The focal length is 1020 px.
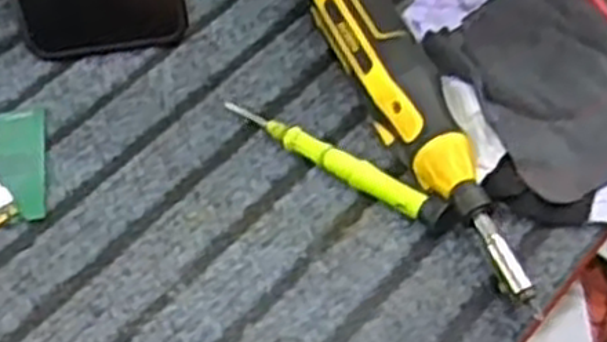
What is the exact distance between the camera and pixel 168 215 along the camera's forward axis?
0.457 meters

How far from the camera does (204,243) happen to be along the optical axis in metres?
0.446

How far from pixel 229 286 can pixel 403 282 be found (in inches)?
2.89

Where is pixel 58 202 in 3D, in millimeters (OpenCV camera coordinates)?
(-110, 14, 463)

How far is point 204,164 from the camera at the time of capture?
478mm

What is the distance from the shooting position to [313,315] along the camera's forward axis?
416 mm

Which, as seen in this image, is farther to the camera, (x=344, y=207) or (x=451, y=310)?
(x=344, y=207)

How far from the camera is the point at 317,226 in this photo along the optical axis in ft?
1.470

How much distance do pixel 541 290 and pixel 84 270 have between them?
0.194m

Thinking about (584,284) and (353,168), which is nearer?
(353,168)

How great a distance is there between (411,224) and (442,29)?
0.115m

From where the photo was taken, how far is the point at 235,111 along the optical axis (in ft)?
1.638

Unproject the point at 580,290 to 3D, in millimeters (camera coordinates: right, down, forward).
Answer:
(172, 74, 624)

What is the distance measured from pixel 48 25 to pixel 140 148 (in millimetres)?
445

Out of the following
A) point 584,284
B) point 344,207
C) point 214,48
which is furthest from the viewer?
point 584,284

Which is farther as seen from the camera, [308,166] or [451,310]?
[308,166]

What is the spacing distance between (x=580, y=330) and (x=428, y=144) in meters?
0.221

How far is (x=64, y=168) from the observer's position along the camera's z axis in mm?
477

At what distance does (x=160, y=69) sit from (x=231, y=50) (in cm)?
3.8

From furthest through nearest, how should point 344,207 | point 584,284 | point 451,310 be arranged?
point 584,284 → point 344,207 → point 451,310

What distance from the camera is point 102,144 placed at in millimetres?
489

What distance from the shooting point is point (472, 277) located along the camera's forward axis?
0.424 m

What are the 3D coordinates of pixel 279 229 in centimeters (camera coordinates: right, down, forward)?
(-1.1, 2.6, 44.8)
